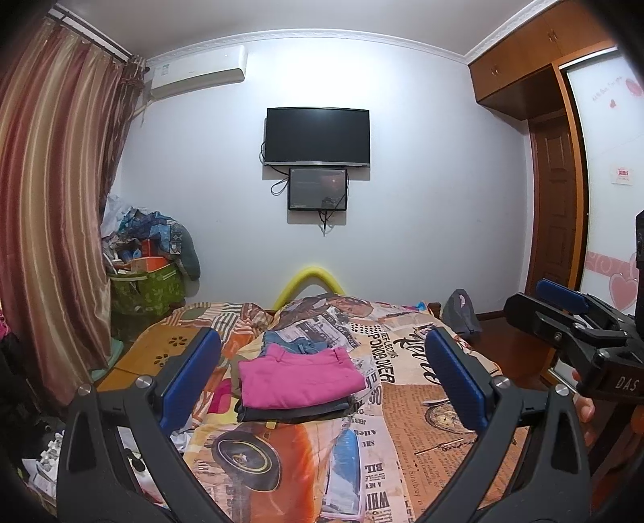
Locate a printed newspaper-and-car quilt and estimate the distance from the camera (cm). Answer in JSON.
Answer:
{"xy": [403, 402], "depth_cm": 47.7}

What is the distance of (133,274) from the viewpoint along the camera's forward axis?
48.78 inches

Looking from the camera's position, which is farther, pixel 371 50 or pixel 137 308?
pixel 371 50

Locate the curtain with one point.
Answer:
[48, 221]

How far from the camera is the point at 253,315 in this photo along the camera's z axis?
1.147 m

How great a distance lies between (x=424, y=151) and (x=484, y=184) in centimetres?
63.8

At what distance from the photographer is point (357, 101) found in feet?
5.101

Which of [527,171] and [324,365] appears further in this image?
[527,171]

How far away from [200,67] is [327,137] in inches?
47.18

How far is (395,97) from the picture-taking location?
155.6 centimetres

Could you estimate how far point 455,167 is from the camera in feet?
5.548

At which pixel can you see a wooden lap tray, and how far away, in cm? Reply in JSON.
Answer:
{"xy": [153, 358], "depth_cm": 65.0}

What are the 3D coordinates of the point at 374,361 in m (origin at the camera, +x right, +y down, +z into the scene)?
(0.147, 0.290, 0.656)

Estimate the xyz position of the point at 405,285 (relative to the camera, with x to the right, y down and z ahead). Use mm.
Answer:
(643, 199, 1853)

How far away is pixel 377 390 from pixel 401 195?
1.505m

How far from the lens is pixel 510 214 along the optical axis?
1796 mm

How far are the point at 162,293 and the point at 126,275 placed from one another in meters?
0.290

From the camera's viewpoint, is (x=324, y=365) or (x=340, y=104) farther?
(x=340, y=104)

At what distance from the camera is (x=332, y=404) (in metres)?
0.461

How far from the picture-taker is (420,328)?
82.6 cm
